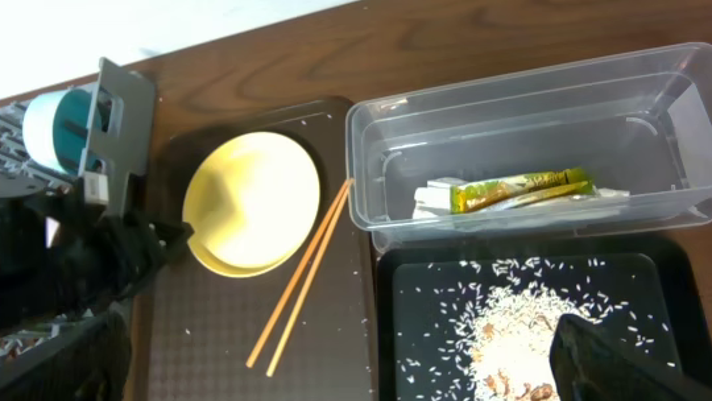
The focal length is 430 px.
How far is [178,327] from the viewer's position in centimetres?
51.1

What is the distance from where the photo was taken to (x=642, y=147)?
442mm

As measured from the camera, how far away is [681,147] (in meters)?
0.422

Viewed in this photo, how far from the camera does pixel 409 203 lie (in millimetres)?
481

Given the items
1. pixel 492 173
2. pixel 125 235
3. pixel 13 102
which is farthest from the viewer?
pixel 13 102

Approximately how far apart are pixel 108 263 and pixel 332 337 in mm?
235

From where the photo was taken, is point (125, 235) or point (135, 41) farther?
point (135, 41)

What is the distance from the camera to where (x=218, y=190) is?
55.8 centimetres

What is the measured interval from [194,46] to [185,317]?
0.414 meters

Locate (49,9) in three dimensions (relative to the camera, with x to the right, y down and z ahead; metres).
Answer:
(-0.428, -0.266, 0.566)

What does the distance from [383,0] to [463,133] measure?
0.243 m

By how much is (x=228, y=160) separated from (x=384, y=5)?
0.301m

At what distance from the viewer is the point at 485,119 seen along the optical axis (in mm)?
466

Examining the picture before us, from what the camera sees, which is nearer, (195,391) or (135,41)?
(195,391)

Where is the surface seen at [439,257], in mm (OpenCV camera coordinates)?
(88, 60, 459)

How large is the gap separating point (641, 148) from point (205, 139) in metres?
0.523

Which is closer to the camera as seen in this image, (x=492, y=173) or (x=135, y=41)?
(x=492, y=173)

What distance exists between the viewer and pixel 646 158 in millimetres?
438

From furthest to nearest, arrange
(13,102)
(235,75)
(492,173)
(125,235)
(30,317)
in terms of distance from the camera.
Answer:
(13,102), (235,75), (492,173), (125,235), (30,317)

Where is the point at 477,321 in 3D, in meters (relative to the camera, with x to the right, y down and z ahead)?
(0.120, 0.119, 0.429)

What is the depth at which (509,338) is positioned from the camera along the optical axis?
416mm

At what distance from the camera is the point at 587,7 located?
20.12 inches

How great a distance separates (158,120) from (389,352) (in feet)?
1.545
